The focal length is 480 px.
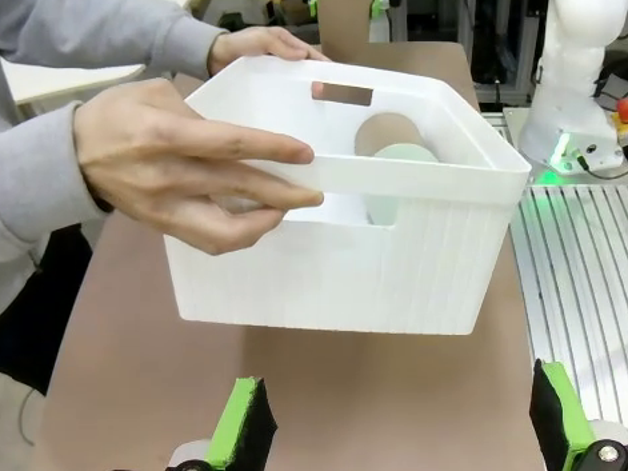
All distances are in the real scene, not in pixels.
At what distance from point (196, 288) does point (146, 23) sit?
359mm

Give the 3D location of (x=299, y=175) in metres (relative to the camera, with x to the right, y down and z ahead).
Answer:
(-0.009, -0.035, 0.279)

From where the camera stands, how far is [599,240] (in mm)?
743

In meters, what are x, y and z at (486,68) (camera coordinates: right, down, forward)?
(0.847, -0.839, 2.214)

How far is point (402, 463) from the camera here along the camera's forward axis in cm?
45.0

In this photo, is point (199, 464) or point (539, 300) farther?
point (539, 300)

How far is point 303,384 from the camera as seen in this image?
20.59 inches

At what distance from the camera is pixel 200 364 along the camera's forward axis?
0.555 metres

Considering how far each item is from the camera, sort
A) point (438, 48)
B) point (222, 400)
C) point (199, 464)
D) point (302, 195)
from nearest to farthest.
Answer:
point (199, 464)
point (302, 195)
point (222, 400)
point (438, 48)

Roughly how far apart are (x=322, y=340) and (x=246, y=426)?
448 millimetres

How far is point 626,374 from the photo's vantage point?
0.589 meters

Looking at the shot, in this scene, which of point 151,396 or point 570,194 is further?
point 570,194

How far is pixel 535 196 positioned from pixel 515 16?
150.6 centimetres

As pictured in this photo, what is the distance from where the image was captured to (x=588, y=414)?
56.6 cm

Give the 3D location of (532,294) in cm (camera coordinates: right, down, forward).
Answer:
(34.1, 9.2, 70.1)

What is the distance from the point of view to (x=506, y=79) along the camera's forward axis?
2165 mm

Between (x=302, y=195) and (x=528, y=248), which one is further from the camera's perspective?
(x=528, y=248)

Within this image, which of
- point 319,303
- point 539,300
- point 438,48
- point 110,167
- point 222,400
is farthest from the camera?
point 438,48

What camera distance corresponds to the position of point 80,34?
52.5 cm

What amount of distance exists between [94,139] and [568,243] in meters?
0.757

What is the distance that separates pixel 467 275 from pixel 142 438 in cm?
40.5

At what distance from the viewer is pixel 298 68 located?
1.783 ft

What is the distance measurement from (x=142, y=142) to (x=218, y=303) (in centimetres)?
18.1
